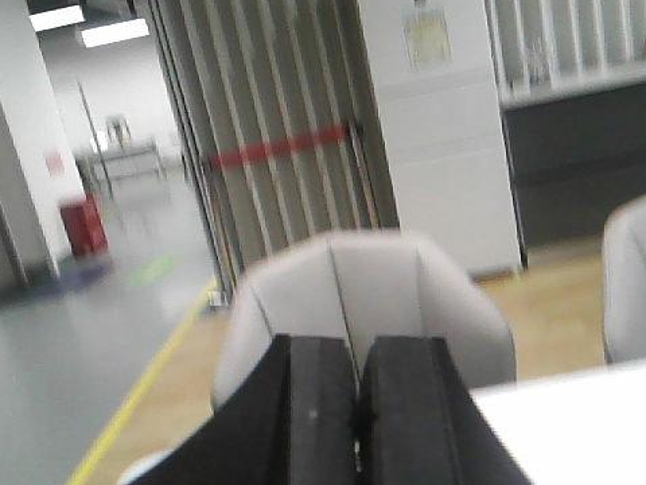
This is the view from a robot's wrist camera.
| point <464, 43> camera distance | 295.8cm |
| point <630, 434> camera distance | 71.9cm |
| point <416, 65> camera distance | 300.8cm |
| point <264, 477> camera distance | 7.7cm |
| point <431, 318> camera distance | 110.4cm |
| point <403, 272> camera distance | 112.8cm |
